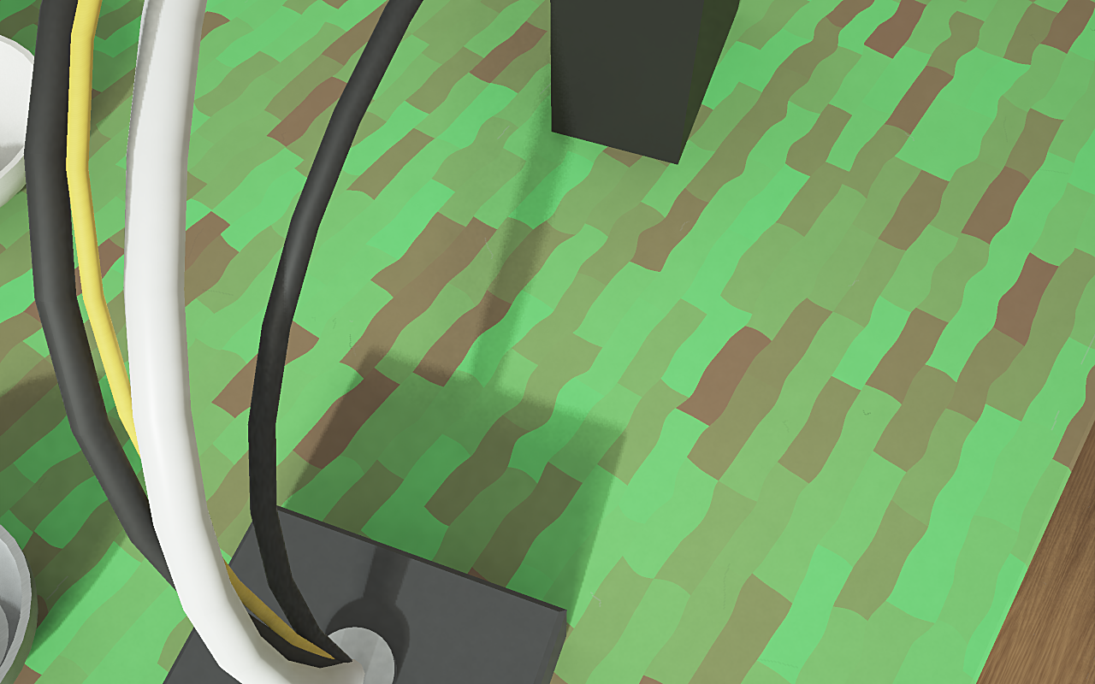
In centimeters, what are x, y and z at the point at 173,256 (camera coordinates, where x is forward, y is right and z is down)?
(17.4, -6.9, -1.6)

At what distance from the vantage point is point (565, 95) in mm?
431

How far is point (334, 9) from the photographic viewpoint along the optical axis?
50.5 centimetres

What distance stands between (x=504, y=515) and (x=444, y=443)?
0.04m

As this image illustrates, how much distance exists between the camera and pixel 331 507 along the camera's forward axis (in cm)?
35.8

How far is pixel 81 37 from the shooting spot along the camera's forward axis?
0.15m

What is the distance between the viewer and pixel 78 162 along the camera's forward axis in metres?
0.16

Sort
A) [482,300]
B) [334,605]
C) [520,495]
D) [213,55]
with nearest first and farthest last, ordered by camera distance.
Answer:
[334,605], [520,495], [482,300], [213,55]

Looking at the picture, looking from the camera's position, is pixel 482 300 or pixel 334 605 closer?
pixel 334 605

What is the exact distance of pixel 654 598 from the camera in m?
0.34

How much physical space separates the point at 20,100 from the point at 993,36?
19.17 inches

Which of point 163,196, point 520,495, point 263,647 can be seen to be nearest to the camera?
point 163,196

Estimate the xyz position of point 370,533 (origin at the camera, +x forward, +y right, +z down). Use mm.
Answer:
(353, -66, 71)

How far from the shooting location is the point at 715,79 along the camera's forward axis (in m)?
0.47

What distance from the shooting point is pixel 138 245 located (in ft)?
0.56

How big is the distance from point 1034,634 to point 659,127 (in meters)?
0.99

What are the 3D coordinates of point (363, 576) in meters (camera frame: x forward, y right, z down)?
(0.305, -0.060, 0.076)

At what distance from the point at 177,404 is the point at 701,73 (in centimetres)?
31.1

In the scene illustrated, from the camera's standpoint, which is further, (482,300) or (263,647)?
(482,300)

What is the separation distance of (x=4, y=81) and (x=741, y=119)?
35.7cm

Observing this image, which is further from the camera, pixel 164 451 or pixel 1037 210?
pixel 1037 210

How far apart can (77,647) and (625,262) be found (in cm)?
25.9

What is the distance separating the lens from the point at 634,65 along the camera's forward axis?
40.2 centimetres
